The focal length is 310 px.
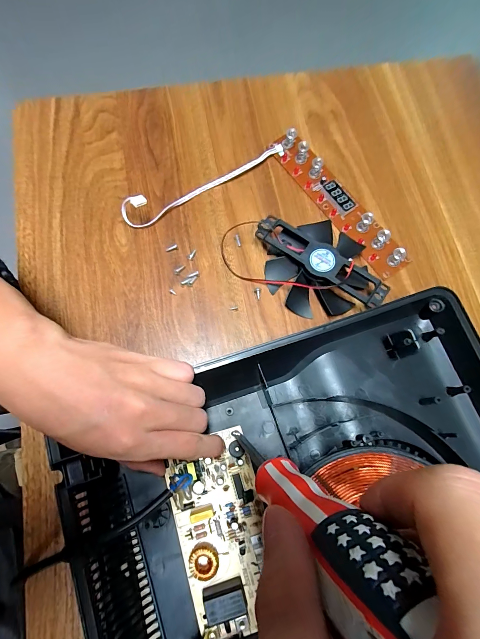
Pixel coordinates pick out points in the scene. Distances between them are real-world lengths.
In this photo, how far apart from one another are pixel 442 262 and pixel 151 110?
15.00 inches

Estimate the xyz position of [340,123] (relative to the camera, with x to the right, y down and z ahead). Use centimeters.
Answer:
(12.2, -23.4, 41.3)

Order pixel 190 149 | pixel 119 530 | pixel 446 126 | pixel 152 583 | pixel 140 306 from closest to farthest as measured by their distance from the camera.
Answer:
pixel 119 530, pixel 152 583, pixel 140 306, pixel 190 149, pixel 446 126

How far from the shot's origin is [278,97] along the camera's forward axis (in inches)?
16.57

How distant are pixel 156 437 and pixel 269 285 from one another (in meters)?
0.195

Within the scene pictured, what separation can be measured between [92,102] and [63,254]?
0.205 metres

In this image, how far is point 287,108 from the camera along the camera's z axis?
412mm

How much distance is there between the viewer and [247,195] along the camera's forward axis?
36.5 cm

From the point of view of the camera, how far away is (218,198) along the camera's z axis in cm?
36.2

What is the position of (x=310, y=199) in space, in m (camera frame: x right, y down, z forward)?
(0.078, -0.131, 0.367)

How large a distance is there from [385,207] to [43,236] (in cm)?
37.8

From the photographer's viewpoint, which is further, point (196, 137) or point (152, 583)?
point (196, 137)

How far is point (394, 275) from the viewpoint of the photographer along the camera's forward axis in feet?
1.112

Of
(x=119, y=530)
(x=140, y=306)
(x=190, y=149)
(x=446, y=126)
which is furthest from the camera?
(x=446, y=126)

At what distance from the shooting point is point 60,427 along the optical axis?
0.173 meters

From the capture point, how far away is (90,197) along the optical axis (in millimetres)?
355

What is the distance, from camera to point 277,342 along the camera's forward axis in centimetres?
24.2

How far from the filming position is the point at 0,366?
176 mm

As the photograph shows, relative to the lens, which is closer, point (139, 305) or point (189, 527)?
point (189, 527)

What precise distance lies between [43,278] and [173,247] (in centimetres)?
13.6

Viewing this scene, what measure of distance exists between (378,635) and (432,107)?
0.538 meters

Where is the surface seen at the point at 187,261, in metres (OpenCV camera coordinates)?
(-0.056, -0.058, 0.331)

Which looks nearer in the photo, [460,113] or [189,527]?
[189,527]
